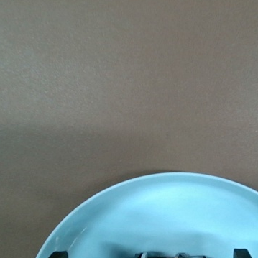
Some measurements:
fingertip-to-light blue plate at pixel (189, 204) distance: 4 centimetres.
